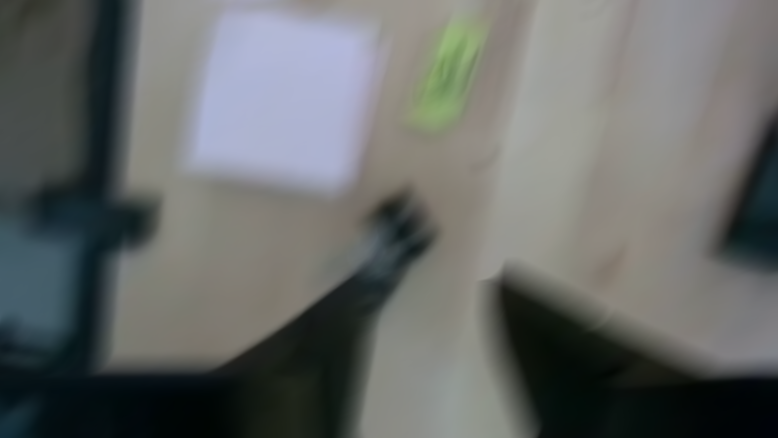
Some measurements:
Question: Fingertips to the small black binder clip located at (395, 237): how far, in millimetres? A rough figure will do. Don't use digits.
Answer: eighty-four millimetres

